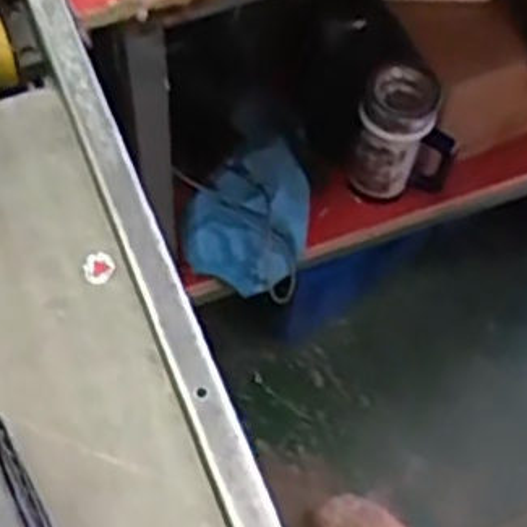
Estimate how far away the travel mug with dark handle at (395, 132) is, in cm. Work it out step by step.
Endpoints: (412, 65), (373, 200)
Physical span: about 16.1 cm
Apparent span = sqrt((412 - 373)^2 + (200 - 65)^2) = 141 px
Focal length: about 980 px
Depth = focal length * physical span / apparent span = 980 * 16.1 / 141 = 111.9 cm
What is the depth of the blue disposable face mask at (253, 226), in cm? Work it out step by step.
Endpoints: (248, 146), (248, 297)
Physical span: about 17.3 cm
Apparent span = 297 - 146 = 151 px
Depth = focal length * physical span / apparent span = 980 * 17.3 / 151 = 112.3 cm
